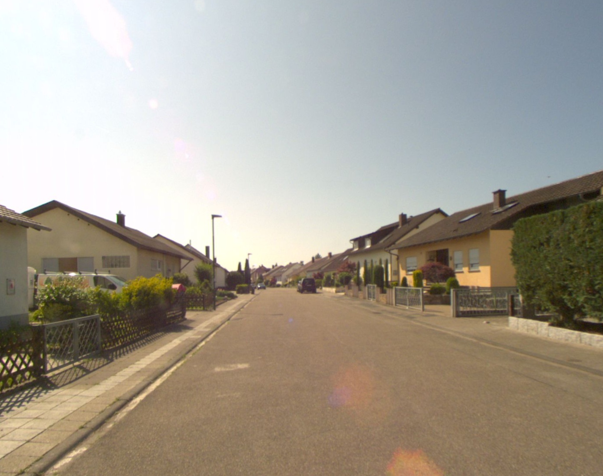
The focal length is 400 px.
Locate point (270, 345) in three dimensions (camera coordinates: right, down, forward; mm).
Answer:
(-809, 2724, 9673)

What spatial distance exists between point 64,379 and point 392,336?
820 centimetres

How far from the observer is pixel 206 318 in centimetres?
1710

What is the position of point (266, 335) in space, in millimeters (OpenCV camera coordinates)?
(-1099, 2975, 11623)

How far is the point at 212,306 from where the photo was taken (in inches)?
904

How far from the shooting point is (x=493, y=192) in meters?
28.0

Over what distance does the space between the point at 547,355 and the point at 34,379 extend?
9.47 m

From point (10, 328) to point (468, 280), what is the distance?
23.6 meters

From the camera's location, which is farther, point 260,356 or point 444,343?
point 444,343

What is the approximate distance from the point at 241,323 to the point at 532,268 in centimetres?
989

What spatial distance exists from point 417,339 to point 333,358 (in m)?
3.52

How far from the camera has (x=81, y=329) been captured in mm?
8114

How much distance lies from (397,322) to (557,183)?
17.9 metres

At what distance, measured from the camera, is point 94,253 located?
23.6 m

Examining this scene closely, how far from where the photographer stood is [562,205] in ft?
75.0

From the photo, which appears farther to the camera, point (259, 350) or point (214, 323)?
point (214, 323)

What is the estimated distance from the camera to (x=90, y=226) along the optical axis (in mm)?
23769

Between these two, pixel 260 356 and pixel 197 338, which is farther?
pixel 197 338

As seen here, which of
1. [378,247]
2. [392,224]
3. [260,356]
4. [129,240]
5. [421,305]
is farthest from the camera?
[392,224]

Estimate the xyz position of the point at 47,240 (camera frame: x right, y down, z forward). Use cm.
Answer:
(-1586, 15, 2352)

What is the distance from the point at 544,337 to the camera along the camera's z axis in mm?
9851

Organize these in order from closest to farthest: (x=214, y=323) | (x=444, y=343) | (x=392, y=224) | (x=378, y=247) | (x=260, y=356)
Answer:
(x=260, y=356) < (x=444, y=343) < (x=214, y=323) < (x=378, y=247) < (x=392, y=224)

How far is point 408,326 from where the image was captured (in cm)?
1339
